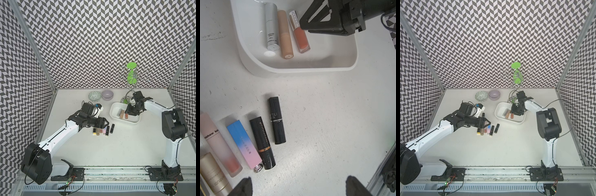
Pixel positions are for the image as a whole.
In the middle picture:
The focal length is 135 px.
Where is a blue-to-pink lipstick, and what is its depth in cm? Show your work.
Location: (243, 144)
Edge pixels: (232, 123), (257, 166)
Size in pixels = sqrt((257 - 232)^2 + (166 - 123)^2) = 50 px
Physical size: about 7.2 cm
Distance from the camera = focal length * physical size / size in pixels = 135 * 7.2 / 50 = 19.4 cm
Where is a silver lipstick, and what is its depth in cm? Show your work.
Location: (271, 29)
Edge pixels: (270, 2), (273, 50)
Size in pixels = sqrt((273 - 270)^2 + (50 - 2)^2) = 48 px
Physical size: about 9.3 cm
Distance from the camera = focal length * physical size / size in pixels = 135 * 9.3 / 48 = 26.2 cm
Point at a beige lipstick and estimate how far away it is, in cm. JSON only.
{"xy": [285, 35], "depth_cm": 26.4}
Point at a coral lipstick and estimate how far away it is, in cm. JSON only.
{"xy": [302, 39], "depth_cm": 28.4}
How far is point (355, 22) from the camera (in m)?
0.208
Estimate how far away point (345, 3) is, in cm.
19.5
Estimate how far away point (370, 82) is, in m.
0.428
